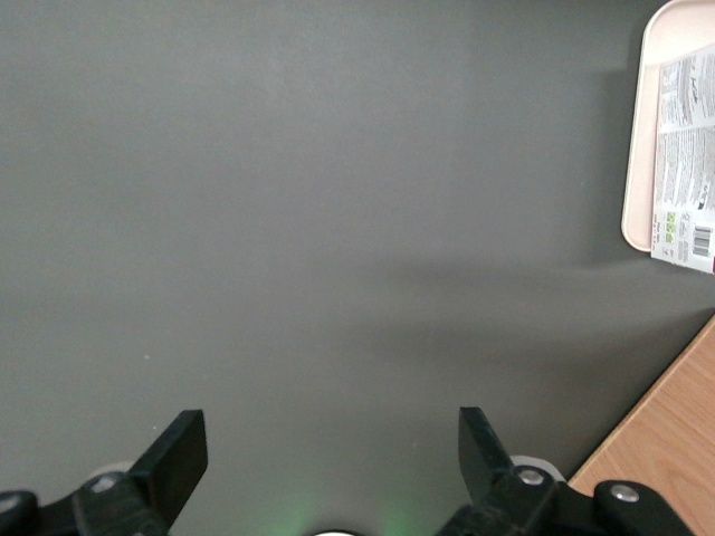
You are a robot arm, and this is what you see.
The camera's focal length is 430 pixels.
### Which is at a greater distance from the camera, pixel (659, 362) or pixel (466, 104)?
My answer is pixel (659, 362).

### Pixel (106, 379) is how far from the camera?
23.8 in from the camera.

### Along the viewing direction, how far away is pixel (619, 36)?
Its depth is about 18.0 in.

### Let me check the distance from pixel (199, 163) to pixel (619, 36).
The distance is about 19.1 in.

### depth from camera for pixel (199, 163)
That's 20.3 in.

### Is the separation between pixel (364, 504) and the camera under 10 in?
Nope

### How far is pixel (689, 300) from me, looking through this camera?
Around 21.0 in.

